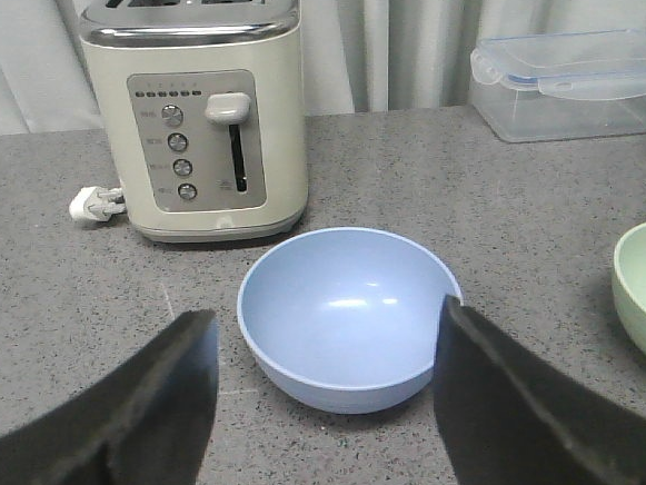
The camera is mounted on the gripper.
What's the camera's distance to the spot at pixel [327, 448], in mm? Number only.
312
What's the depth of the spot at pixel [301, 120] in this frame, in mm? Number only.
410
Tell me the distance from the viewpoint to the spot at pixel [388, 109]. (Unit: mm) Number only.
672
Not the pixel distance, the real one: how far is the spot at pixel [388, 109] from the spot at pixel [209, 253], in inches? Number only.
13.1
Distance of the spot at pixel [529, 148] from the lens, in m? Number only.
0.570
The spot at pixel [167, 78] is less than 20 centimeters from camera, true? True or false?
False.
